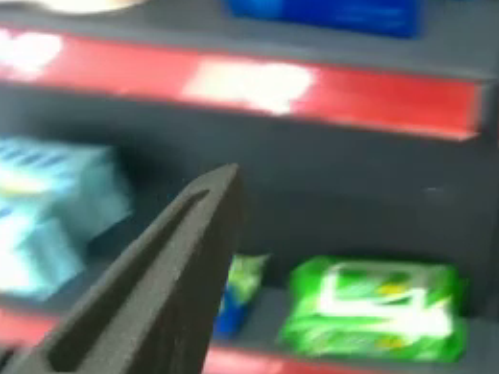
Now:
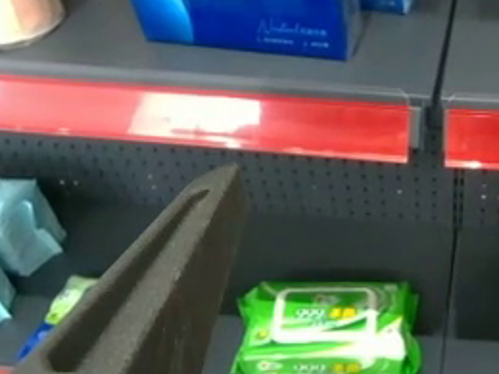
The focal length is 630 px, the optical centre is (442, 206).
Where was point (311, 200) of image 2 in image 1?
[363, 182]
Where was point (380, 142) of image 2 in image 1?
[443, 118]
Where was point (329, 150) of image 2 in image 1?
[393, 123]
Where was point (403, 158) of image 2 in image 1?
[460, 136]
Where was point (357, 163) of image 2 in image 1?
[415, 140]
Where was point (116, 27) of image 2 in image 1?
[200, 1]
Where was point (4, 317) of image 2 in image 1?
[73, 274]
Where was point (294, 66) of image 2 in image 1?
[364, 43]
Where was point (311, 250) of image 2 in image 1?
[361, 229]
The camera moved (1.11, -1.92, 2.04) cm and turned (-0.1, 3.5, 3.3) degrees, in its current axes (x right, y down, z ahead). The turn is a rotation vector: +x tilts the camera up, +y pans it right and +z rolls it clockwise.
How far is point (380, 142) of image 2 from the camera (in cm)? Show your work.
Match in image 1: (443, 118)
Lens distortion: small
Corrected for the turn = (443, 118) rotated by (0.1, -3.5, -3.3) degrees = (399, 118)
Disparity in y = 118 - 142 = -24 px
Pixels from centre = 118 - 206 = -88 px
Depth = (focal length * move down - pixels from centre * move ahead) / disparity = (630 * (-1.92) - (-88) * 2.04) / (-24) = (-1209.6 - (-179.52)) / (-24) = -1030.08 / (-24) = 42.9 cm
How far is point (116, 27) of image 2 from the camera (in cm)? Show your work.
Match in image 1: (200, 1)
Lens distortion: small
Corrected for the turn = (200, 1) rotated by (0.1, -3.5, -3.3) degrees = (143, 10)
Disparity in x = 143 - 116 = 27 px
Pixels from centre = 143 - 442 = -299 px
Depth = (focal length * move right - pixels from centre * move ahead) / disparity = (630 * 1.11 - (-299) * 2.04) / 27 = (699.3 - (-609.96)) / 27 = 1309.26 / 27 = 48.5 cm
